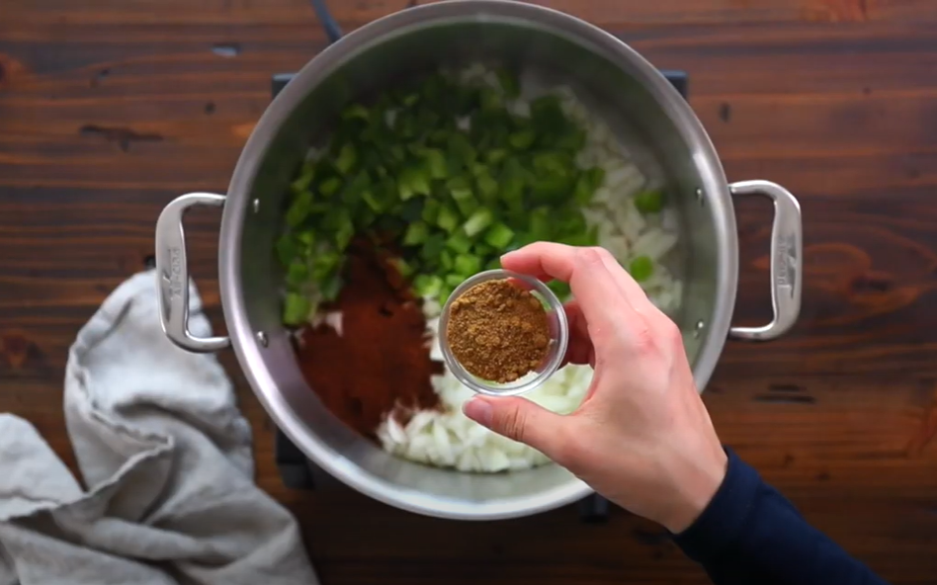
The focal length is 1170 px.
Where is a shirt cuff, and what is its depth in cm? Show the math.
Position in the image: (723, 513)
Endpoints: (694, 559), (750, 466)
Span in pixels = sqrt((750 - 694)^2 + (559 - 466)^2) = 109 px
True span: about 5.1 cm
Depth = focal length * true span / span in pixels = 1170 * 5.1 / 109 = 54.7 cm
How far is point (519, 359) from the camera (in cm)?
59.9
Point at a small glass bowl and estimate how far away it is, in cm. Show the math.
Position in the image: (554, 337)
Endpoints: (446, 365), (565, 312)
Span in pixels = sqrt((565 - 446)^2 + (365 - 312)^2) = 130 px
True span: about 6.8 cm
Depth = focal length * true span / span in pixels = 1170 * 6.8 / 130 = 61.2 cm
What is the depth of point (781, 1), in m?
0.736
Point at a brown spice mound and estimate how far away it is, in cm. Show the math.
Position in the image: (372, 347)
Endpoints: (370, 242), (372, 438)
Span in pixels = sqrt((372 - 370)^2 + (438 - 242)^2) = 196 px
True span: about 11.5 cm
Depth = focal length * true span / span in pixels = 1170 * 11.5 / 196 = 68.6 cm
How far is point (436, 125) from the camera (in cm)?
71.9
